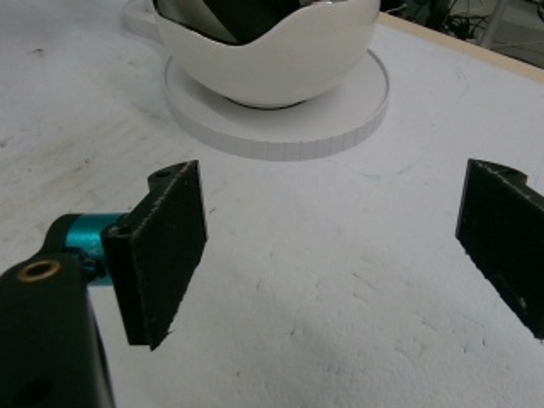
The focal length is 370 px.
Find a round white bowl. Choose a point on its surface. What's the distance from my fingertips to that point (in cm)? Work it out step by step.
Where the fingertips would meet: pixel (331, 232), depth ~ 11.2 cm
Round white bowl: pixel (271, 72), depth ~ 19.3 cm
Forward = object depth - fingertip depth = 19.3 - 11.2 = 8.1 cm
Right of the fingertips ~ -2.5 cm
Down from the fingertips ~ -7.8 cm
Distance = sqrt(forward**2 + right**2 + down**2) = sqrt(8.1**2 + (-2.5)**2 + (-7.8)**2) = 11.5 cm
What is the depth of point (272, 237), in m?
0.193
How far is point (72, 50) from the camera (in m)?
0.297
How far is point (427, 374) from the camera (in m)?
0.154
